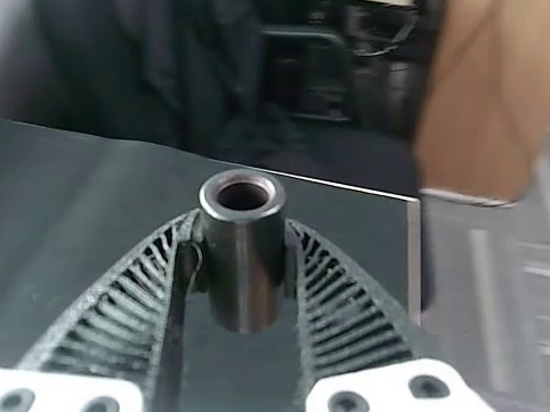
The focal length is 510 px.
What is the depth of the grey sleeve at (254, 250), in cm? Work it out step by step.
True size ≈ 2.0 cm
Endpoints: (201, 250), (285, 250)
Size in the image = 285 - 201 = 84 px
Depth = focal length × true size / size in the image = 510 × 2.0 / 84 = 12.1 cm
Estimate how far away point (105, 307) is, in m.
0.095
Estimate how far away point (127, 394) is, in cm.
7.4
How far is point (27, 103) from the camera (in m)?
0.894
